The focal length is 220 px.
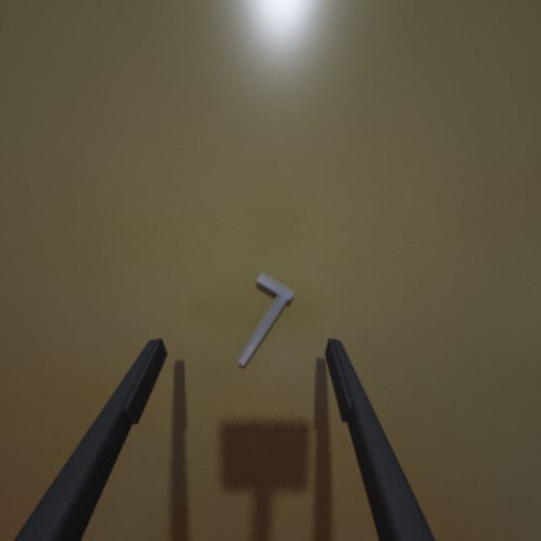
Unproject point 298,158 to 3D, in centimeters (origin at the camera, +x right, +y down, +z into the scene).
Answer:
(1.6, -6.4, 12.7)

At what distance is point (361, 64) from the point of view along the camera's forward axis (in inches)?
4.62

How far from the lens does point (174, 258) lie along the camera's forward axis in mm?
139

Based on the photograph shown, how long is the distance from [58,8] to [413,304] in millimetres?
257

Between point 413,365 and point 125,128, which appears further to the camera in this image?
point 413,365

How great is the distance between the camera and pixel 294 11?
0.11m

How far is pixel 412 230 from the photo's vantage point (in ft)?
0.44

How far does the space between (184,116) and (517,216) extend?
20.2 cm

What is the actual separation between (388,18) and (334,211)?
97mm

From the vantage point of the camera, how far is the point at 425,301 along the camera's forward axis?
0.467 feet

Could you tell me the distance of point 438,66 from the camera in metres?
0.12

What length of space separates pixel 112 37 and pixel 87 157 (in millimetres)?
63

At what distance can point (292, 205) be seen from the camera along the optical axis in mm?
132

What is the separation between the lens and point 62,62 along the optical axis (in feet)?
0.39

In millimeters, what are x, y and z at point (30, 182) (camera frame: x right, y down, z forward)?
(-142, -52, 131)

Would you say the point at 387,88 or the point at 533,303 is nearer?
the point at 387,88
